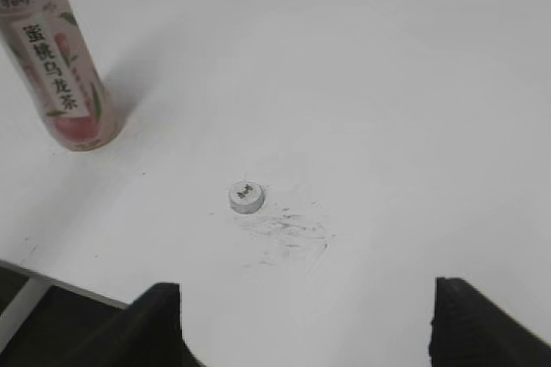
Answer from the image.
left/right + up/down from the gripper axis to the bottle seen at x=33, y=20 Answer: left 0.198 metres, up 0.050 metres
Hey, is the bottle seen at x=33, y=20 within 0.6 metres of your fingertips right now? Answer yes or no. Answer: yes
